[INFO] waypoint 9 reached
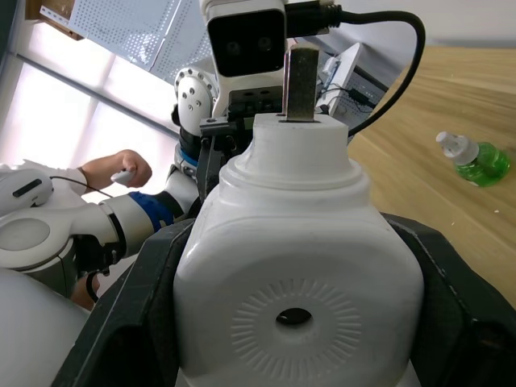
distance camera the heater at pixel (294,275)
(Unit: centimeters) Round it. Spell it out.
Seven centimetres
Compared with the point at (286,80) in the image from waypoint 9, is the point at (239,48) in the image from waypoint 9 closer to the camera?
No
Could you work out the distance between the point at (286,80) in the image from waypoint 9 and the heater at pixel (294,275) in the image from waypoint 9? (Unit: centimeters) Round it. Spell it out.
Five centimetres
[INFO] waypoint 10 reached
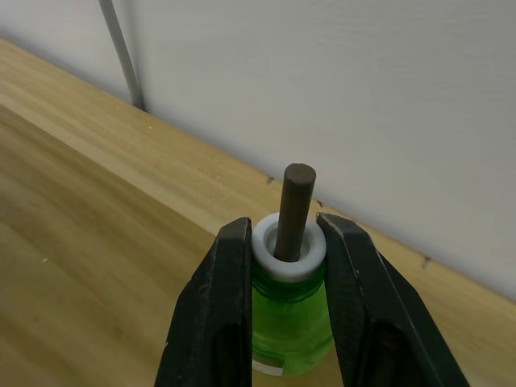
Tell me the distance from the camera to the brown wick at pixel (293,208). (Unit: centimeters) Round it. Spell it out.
Eight centimetres
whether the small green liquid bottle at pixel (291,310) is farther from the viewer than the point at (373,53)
No
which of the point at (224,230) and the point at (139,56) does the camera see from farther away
The point at (139,56)
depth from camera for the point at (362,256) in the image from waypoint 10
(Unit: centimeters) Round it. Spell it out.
Seven centimetres
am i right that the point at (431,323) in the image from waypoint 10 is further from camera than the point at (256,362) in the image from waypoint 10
No
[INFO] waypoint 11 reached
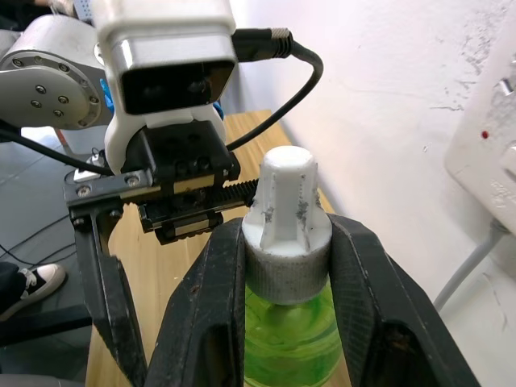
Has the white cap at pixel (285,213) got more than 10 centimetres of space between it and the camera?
No
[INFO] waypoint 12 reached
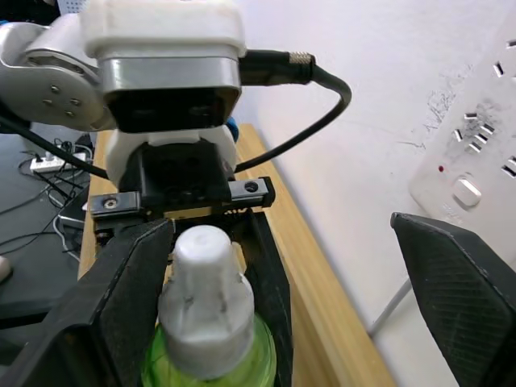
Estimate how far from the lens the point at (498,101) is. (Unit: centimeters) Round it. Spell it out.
Seventeen centimetres
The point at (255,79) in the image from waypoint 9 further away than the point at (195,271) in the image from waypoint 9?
Yes
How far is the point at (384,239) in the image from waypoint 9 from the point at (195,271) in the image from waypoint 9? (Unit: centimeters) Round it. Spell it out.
Four centimetres
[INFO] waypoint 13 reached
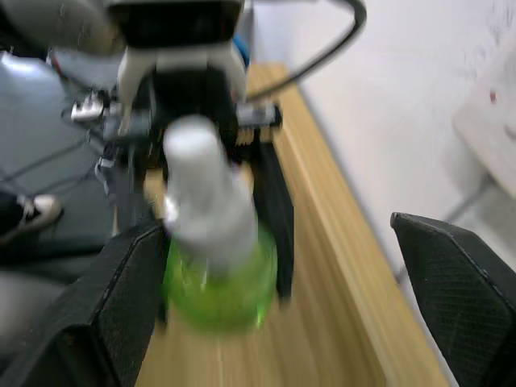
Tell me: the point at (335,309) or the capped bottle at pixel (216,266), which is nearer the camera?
The capped bottle at pixel (216,266)
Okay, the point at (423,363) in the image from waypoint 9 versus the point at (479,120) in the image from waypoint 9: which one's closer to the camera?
The point at (423,363) in the image from waypoint 9
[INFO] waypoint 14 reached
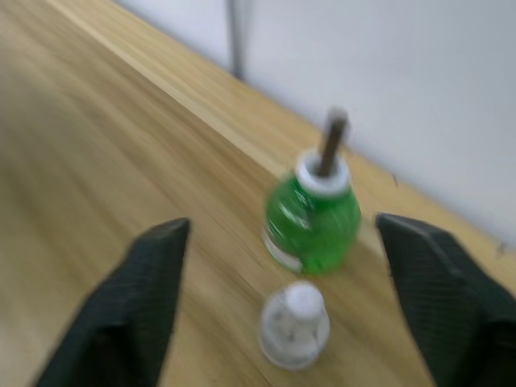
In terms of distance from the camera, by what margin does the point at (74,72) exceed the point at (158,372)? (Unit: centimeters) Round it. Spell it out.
Twenty-five centimetres
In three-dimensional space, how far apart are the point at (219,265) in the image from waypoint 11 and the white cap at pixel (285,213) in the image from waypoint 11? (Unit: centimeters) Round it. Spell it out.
Two centimetres
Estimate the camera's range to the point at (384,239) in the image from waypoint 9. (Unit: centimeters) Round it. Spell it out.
Six centimetres
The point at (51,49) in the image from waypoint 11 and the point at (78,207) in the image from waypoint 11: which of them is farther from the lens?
The point at (51,49) in the image from waypoint 11
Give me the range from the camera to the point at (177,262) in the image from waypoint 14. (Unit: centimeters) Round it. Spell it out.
Nine centimetres
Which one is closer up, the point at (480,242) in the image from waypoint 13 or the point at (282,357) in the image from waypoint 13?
The point at (480,242) in the image from waypoint 13
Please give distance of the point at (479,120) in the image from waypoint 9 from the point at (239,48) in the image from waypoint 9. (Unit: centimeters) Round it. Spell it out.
Forty centimetres
